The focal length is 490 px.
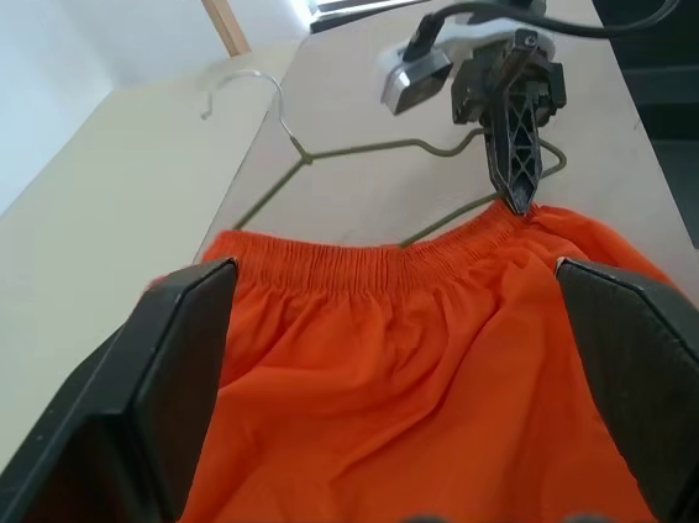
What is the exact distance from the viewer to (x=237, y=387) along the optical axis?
29.7 cm

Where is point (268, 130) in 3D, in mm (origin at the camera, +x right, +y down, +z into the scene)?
(-100, -161, 591)

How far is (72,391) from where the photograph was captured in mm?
63

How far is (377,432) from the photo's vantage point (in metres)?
0.27

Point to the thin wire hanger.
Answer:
(361, 148)

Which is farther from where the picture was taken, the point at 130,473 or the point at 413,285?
the point at 413,285

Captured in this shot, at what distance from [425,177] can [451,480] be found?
0.26 meters

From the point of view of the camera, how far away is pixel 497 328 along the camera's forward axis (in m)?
0.28

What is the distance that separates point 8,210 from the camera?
69.8 cm

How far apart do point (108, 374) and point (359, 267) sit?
280 mm

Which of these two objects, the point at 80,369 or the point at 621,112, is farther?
the point at 621,112

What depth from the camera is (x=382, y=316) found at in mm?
311

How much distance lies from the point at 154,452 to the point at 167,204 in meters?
0.53

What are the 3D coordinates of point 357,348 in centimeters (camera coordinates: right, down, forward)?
(0.4, 5.4, 30.3)

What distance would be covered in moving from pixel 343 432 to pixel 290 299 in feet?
0.34

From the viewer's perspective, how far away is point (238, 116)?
644 millimetres

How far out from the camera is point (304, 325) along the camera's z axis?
325 millimetres

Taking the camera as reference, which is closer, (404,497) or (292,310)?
(404,497)
